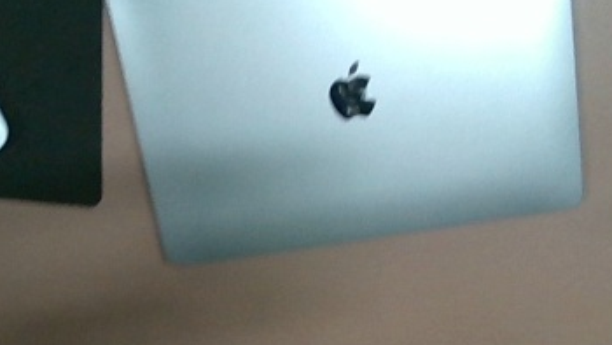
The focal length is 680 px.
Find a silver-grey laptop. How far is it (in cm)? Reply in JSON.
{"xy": [361, 81], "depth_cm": 46.2}
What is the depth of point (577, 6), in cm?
44.7
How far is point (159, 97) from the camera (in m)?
0.473
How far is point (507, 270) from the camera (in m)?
0.497
